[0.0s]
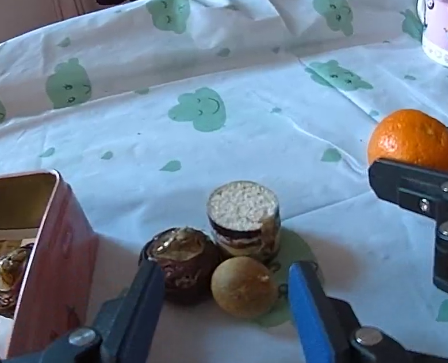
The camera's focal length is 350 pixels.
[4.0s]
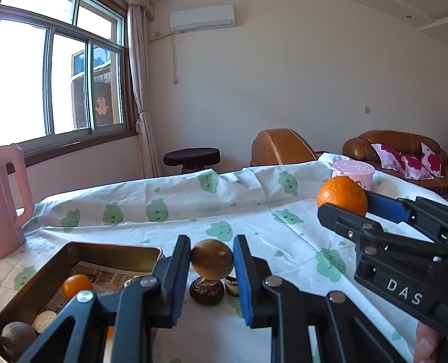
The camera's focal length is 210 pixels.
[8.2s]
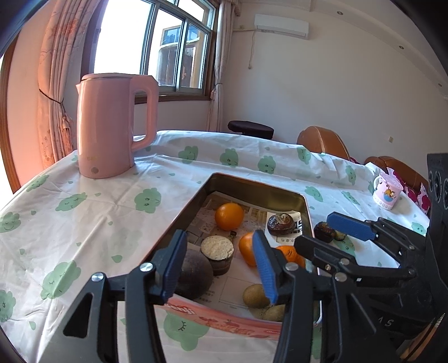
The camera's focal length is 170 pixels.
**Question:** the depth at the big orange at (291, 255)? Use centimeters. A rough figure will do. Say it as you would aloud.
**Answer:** fourteen centimetres

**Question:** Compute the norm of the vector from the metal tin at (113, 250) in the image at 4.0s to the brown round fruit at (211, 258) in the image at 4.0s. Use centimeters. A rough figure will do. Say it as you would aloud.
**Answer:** eighteen centimetres

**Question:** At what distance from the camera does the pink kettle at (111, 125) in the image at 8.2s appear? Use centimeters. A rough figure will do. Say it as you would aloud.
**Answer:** twenty-seven centimetres

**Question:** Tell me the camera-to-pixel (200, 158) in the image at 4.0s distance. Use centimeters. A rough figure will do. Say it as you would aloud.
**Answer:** two hundred six centimetres

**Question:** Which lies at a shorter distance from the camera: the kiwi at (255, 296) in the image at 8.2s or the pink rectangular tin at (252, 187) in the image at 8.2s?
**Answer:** the kiwi

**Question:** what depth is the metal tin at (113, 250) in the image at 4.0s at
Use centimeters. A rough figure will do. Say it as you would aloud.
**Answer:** twenty-three centimetres

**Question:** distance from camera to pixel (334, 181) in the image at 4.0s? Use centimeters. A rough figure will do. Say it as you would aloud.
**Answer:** fifteen centimetres

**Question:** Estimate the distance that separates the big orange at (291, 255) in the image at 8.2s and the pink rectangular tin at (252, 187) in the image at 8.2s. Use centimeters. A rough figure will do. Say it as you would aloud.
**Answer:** fourteen centimetres

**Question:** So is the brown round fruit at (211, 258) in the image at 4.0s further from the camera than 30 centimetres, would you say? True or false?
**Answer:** false

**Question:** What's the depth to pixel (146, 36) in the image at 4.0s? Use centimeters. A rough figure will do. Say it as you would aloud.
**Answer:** two hundred two centimetres

